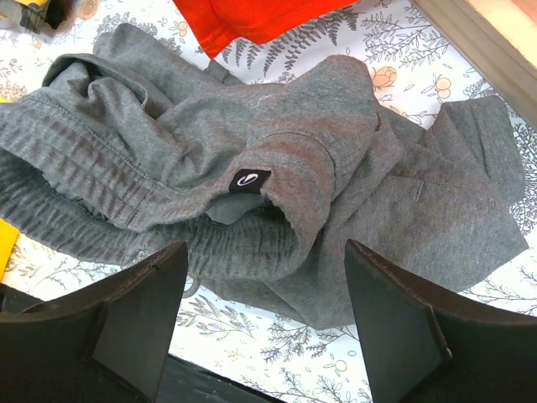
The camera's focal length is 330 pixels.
Find the distance between the small black label at (248, 180) and the camera.
(A) 0.086 m (B) 0.047 m (C) 0.156 m (D) 0.026 m
C

How far should you strafe to line up with the small black label at (248, 180)? Give it in m.
left: 0.008 m

